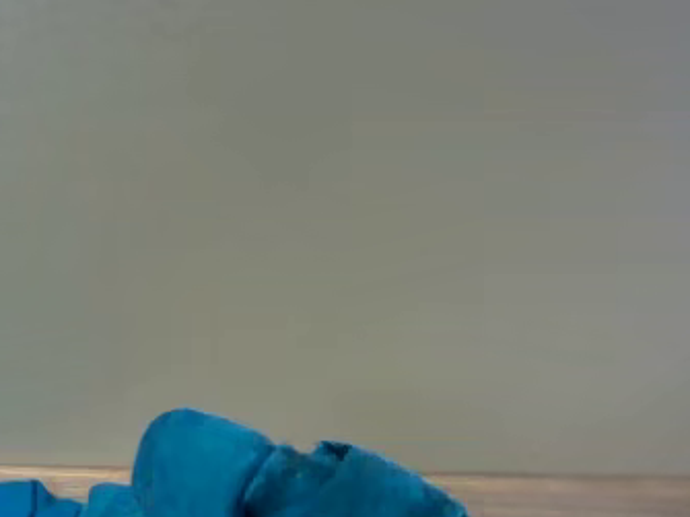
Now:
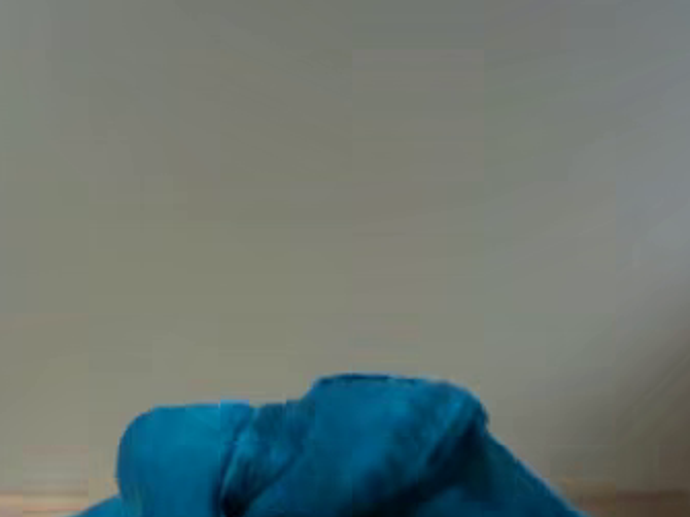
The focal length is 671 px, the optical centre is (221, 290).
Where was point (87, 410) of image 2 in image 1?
[236, 378]
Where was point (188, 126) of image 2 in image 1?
[365, 1]
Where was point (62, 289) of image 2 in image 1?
[200, 236]
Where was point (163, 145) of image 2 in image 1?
[329, 32]
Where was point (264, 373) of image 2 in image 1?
[459, 332]
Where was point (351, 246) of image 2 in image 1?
[595, 160]
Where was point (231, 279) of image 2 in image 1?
[420, 214]
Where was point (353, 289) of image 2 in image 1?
[592, 220]
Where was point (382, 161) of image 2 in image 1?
[657, 31]
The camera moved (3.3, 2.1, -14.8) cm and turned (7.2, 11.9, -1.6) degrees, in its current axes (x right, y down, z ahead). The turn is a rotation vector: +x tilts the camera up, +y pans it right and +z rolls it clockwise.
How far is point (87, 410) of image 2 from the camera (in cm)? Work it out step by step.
In image 1: (236, 378)
Lens distortion: small
With the camera's turn undone = (236, 378) rotated by (-7.2, -11.9, 1.6) degrees = (90, 467)
Parallax in y = 467 - 410 = 57 px
Pixels from centre = 467 - 290 = 177 px
Depth = (focal length · move down - pixels from centre · move ahead) / parallax = (671 · 2.1 - 177 · (-14.8)) / 57 = (1409.1 - (-2619.6)) / 57 = 4028.7 / 57 = 70.7 cm
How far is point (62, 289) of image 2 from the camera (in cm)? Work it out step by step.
In image 1: (200, 236)
Lens distortion: small
With the camera's turn undone = (200, 236) rotated by (-7.2, -11.9, 1.6) degrees = (58, 318)
Parallax in y = 318 - 289 = 29 px
Pixels from centre = 318 - 290 = 28 px
Depth = (focal length · move down - pixels from centre · move ahead) / parallax = (671 · 2.1 - 28 · (-14.8)) / 29 = (1409.1 - (-414.4)) / 29 = 1823.5 / 29 = 62.9 cm
